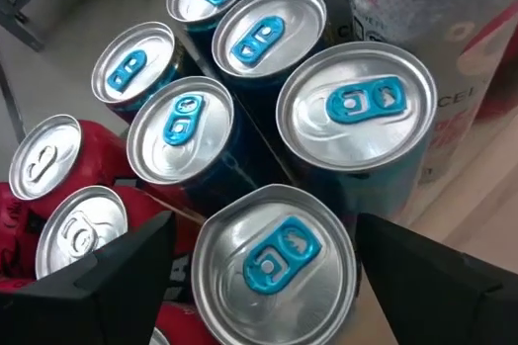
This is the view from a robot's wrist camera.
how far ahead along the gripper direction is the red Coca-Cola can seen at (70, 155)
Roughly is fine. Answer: 7 cm
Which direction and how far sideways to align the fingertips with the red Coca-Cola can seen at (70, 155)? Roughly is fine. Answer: left by 10 cm
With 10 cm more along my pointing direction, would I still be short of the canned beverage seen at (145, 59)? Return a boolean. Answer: false
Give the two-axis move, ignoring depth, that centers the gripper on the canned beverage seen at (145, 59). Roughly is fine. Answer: left by 6 cm, up by 5 cm
